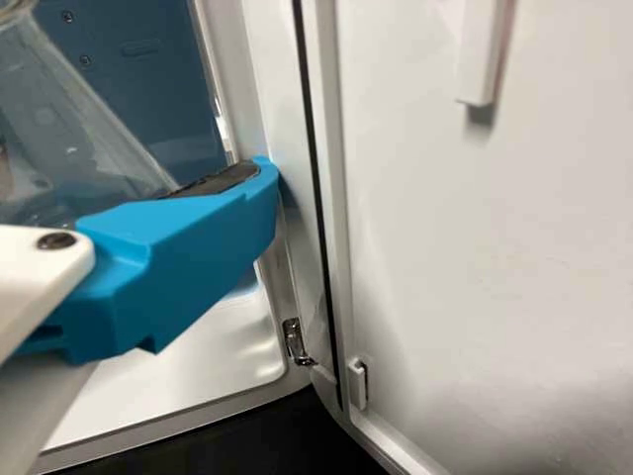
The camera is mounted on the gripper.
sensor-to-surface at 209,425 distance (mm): 267
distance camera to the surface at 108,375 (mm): 272
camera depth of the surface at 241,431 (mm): 261
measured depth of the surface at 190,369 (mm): 270
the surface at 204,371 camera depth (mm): 268
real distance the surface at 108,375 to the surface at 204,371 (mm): 61
